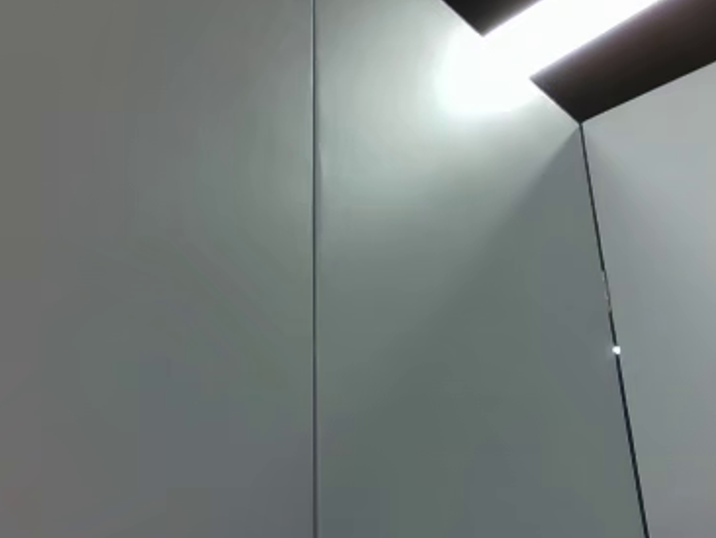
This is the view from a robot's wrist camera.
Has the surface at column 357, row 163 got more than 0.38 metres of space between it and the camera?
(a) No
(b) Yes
b
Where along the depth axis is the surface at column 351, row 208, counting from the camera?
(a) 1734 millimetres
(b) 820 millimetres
b
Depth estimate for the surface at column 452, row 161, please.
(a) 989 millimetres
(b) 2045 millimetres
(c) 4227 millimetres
a
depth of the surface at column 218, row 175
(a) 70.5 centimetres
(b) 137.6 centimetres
a
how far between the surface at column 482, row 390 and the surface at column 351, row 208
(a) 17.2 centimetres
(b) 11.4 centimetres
a
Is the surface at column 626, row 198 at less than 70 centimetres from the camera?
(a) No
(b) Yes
a
